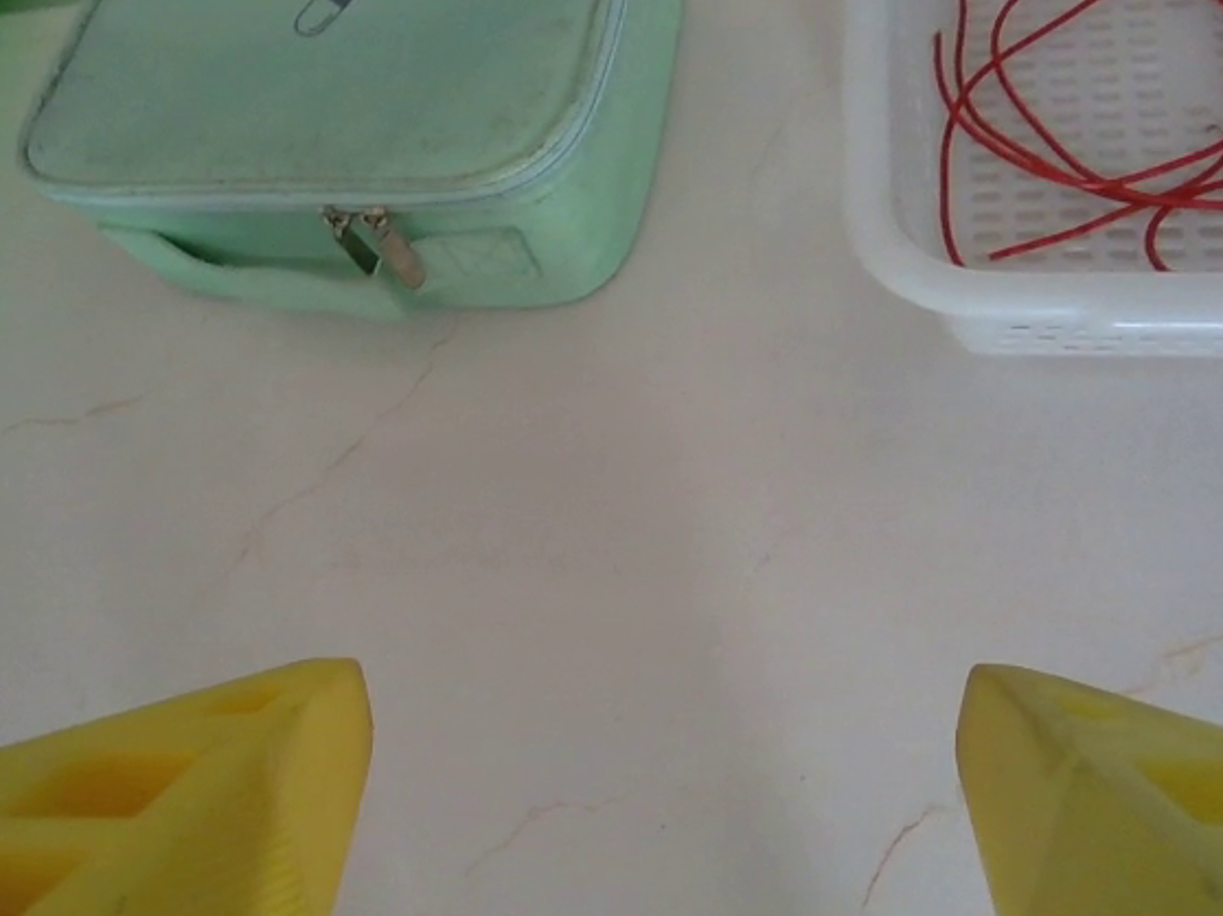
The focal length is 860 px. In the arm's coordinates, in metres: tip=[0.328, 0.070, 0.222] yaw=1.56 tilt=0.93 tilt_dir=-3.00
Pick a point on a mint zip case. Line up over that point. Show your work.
Mint zip case: pixel (375, 49)
Where the gripper would land: (788, 775)
Error right in the image ≈ -0.139 m
Error up in the image ≈ 0.256 m
Image right, in the arm's axes = (cos(yaw), sin(yaw)) = (cos(1.56), sin(1.56)) = (0.011, 1.000)
Image up, in the arm's axes = (-sin(yaw), cos(yaw)) = (-1.000, 0.011)
Move = error right × image right + error up × image up = -0.139 × (0.011, 1.000) + 0.256 × (-1.000, 0.011) = (-0.258, -0.136) m
New position = tip + move = (0.328, 0.070) + (-0.258, -0.136) = (0.070, -0.066) m
Length of the move = √((-0.258)² + (-0.136)²) = 0.292 m
Lined up to begin with (within 0.02 m)? 0.292 ≥ 0.02, so no
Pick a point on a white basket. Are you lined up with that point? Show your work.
White basket: pixel (888, 200)
Where the gripper would land: (788, 775)
Error right in the image ≈ 0.041 m
Error up in the image ≈ 0.142 m
Image right, in the arm's axes = (cos(yaw), sin(yaw)) = (cos(1.56), sin(1.56)) = (0.011, 1.000)
Image up, in the arm's axes = (-sin(yaw), cos(yaw)) = (-1.000, 0.011)
Move = error right × image right + error up × image up = 0.041 × (0.011, 1.000) + 0.142 × (-1.000, 0.011) = (-0.142, 0.043) m
New position = tip + move = (0.328, 0.070) + (-0.142, 0.043) = (0.186, 0.113) m
Length of the move = √((-0.142)² + 0.043²) = 0.148 m
Lined up (within 0.02 m)? 0.148 ≥ 0.02, so no
